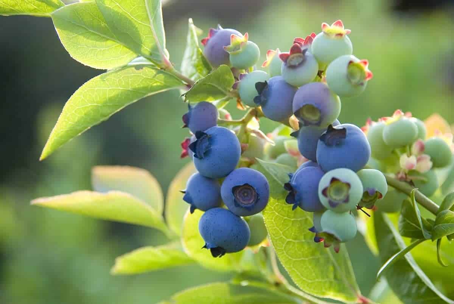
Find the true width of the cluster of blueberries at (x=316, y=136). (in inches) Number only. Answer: 2.1
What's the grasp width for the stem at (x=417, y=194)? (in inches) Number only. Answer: 0.1
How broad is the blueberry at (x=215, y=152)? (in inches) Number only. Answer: 0.5
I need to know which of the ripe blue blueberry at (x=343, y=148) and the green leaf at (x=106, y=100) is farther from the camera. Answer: green leaf
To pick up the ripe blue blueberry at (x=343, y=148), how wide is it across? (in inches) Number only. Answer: 0.5
